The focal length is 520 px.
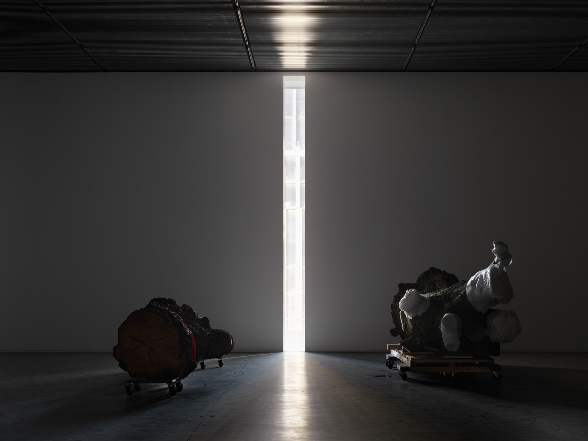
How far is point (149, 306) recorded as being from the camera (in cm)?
559

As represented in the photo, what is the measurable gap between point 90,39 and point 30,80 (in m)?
1.85

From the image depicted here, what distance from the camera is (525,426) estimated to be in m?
4.18

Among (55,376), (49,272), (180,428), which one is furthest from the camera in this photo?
(49,272)

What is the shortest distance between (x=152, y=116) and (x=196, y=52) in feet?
4.49

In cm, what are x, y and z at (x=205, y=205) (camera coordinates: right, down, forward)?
(-145, -24, 845)

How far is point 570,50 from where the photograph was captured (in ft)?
25.9

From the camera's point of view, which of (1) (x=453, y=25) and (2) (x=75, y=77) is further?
(2) (x=75, y=77)

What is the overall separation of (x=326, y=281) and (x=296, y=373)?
7.02 ft

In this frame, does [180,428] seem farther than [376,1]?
No

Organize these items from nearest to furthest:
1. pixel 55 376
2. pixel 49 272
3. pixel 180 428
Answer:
pixel 180 428 < pixel 55 376 < pixel 49 272

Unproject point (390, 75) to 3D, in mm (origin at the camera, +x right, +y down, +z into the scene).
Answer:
(1618, -2428, 8625)

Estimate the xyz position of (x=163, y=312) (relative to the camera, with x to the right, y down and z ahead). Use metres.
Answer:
(-1.37, 0.97, 5.45)

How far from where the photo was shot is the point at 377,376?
20.5 ft

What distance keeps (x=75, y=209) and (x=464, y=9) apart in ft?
21.6

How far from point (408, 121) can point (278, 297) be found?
3.60 metres

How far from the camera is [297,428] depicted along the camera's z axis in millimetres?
4133

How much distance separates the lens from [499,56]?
8.08 meters

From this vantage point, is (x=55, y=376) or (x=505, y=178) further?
(x=505, y=178)

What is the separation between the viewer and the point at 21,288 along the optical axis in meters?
8.33

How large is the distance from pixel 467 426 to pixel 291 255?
188 inches

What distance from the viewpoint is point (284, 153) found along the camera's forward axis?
860 cm

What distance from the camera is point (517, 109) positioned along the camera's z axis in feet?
28.1
